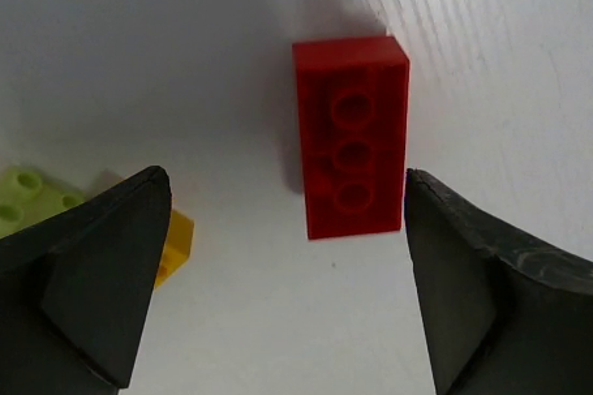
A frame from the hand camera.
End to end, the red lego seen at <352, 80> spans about 6.5 centimetres.
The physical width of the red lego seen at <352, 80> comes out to 3.1 centimetres.
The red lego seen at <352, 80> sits 14.3 centimetres from the camera.
